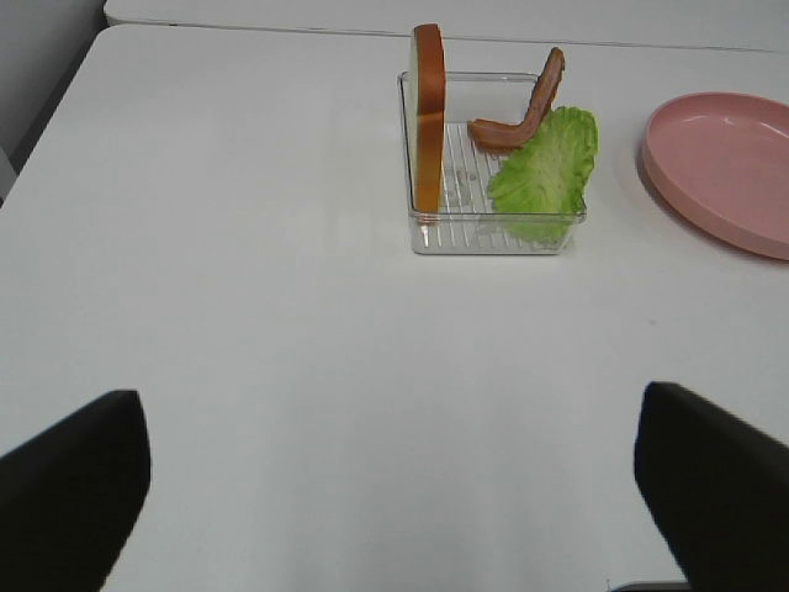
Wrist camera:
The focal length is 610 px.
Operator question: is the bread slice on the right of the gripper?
yes
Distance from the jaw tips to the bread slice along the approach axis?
about 34.3 cm
